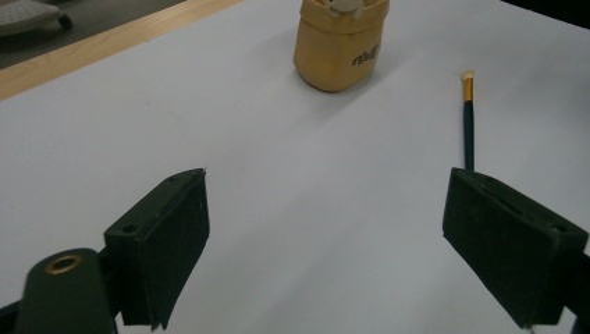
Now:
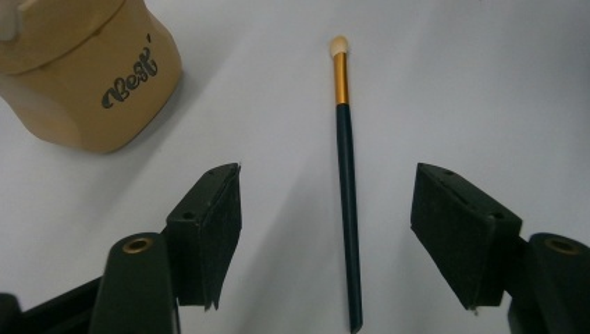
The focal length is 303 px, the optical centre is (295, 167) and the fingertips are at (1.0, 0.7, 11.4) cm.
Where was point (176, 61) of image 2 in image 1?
[376, 58]
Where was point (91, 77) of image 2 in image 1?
[359, 46]
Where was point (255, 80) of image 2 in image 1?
[414, 81]
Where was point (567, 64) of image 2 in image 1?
out of view
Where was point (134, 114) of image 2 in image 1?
[356, 75]
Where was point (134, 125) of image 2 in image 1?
[352, 81]
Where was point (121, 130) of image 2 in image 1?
[347, 80]
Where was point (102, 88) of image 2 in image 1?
[358, 53]
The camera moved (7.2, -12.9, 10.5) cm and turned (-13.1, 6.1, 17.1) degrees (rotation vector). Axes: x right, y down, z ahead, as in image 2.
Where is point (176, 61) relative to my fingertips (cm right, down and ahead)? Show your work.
In image 1: (376, 58)
Lens distortion: small
Corrected for the turn = (376, 58) rotated by (13.1, -6.1, -17.1) degrees = (300, -42)
Parallax in x = 300 - 176 = 124 px
Pixels from centre = 300 - 295 = 5 px
Depth = (focal length · move right - pixels from centre · move ahead) / parallax = (303 · 7.2 - 5 · 10.5) / 124 = (2181.6 - 52.5) / 124 = 2129.1 / 124 = 17.2 cm
Right of the camera = (x - centre x) · depth / focal length = (176 - 295) · 17.2 / 303 = -6.8 cm
Down from the camera = (y - centre y) · depth / focal length = (61 - 167) · 17.2 / 303 = -6.0 cm
Offset = (right, down, depth) - fingertips = (-6.8, -6.0, 17.2) - (1.0, 0.7, 11.4) = (-7.8, -6.7, 5.8) cm
Between the fingers? no
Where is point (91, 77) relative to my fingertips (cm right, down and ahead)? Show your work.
In image 1: (359, 46)
Lens distortion: small
Corrected for the turn = (359, 46) rotated by (13.1, -6.1, -17.1) degrees = (279, -52)
Parallax in x = 279 - 91 = 188 px
Pixels from centre = 279 - 295 = -16 px
Depth = (focal length · move right - pixels from centre · move ahead) / parallax = (303 · 7.2 - (-16) · 10.5) / 188 = (2181.6 - (-168)) / 188 = 2349.6 / 188 = 12.5 cm
Right of the camera = (x - centre x) · depth / focal length = (91 - 295) · 12.5 / 303 = -8.4 cm
Down from the camera = (y - centre y) · depth / focal length = (77 - 167) · 12.5 / 303 = -3.7 cm
Offset = (right, down, depth) - fingertips = (-8.4, -3.7, 12.5) - (1.0, 0.7, 11.4) = (-9.4, -4.4, 1.1) cm
Between the fingers? no
